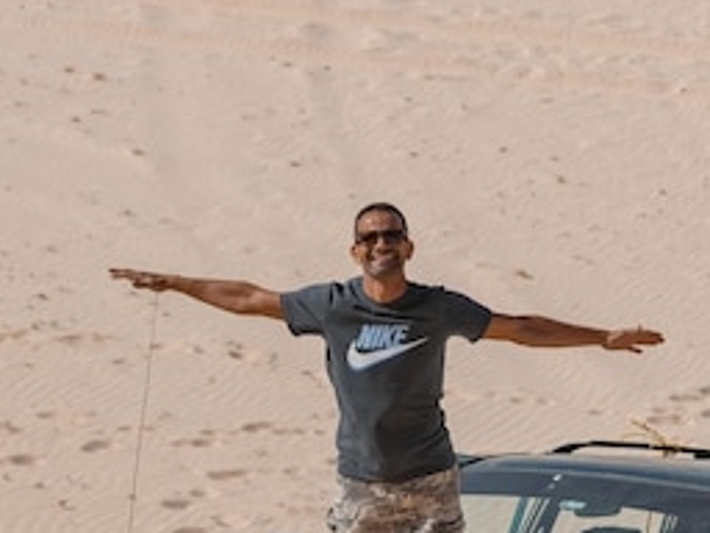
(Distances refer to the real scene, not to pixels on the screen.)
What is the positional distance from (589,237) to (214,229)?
3.17 meters

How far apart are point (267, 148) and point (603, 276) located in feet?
18.4

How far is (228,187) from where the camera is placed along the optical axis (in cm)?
4766

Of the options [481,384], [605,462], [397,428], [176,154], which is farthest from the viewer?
[176,154]

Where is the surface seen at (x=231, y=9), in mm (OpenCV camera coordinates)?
(-1210, -2516, 57243)

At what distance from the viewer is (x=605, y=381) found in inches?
1588

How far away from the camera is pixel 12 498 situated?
112 feet

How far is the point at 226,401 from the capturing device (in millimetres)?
38428

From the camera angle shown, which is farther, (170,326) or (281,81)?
(281,81)

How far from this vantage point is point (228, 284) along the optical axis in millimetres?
16835

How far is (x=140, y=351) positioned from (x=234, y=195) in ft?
24.1

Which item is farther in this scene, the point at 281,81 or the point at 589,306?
the point at 281,81

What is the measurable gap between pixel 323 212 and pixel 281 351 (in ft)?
20.8

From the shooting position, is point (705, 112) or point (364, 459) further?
point (705, 112)

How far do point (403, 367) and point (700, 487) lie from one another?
236cm

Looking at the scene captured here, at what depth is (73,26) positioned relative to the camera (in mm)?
55497

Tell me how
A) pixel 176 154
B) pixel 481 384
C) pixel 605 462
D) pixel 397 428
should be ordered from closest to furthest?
pixel 397 428 → pixel 605 462 → pixel 481 384 → pixel 176 154

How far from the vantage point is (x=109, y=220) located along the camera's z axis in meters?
45.4

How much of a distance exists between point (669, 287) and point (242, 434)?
8170mm

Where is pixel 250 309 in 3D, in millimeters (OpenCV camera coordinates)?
(-297, 123, 16645)

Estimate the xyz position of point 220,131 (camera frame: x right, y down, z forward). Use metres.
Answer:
(-1.16, -1.16, 50.38)

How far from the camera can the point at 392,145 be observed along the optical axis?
50332 millimetres

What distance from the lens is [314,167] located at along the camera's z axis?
4899 centimetres
